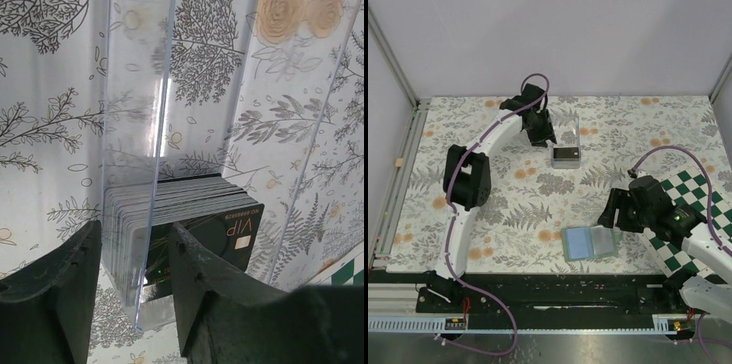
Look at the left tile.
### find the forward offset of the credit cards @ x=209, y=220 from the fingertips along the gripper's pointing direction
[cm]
1.9

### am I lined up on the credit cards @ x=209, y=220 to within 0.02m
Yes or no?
no

